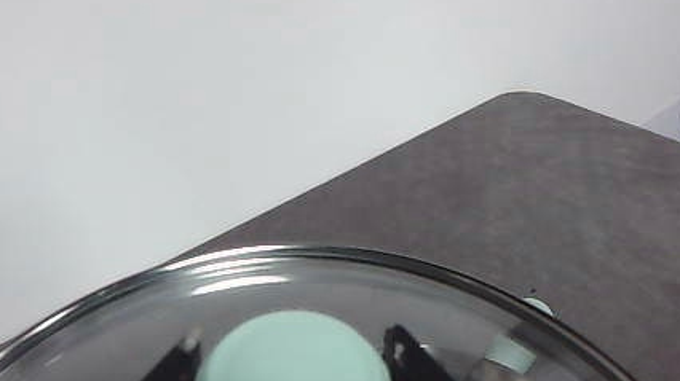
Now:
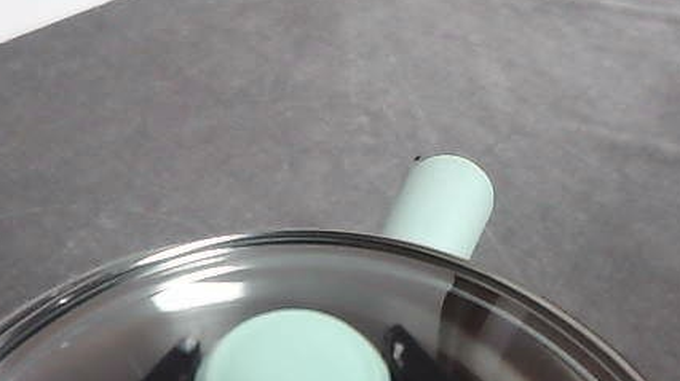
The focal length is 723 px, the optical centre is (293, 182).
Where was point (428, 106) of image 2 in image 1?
[543, 254]
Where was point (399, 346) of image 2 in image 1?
on the gripper
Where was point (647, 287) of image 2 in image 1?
out of view
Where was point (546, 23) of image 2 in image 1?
[638, 191]
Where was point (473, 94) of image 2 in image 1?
[576, 246]
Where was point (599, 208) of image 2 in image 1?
[657, 327]
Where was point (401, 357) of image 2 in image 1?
on the gripper
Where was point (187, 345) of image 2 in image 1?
on the gripper
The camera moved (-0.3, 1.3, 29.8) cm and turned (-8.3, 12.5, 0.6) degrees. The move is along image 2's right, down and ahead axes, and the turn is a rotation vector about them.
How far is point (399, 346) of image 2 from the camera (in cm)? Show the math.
Same point in image 1: it moves with the camera, so can't triangulate
Depth by eye ≈ 11.2 cm
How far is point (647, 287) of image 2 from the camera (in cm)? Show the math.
Same point in image 1: out of view, so can't triangulate
Depth by eye ≈ 38.6 cm
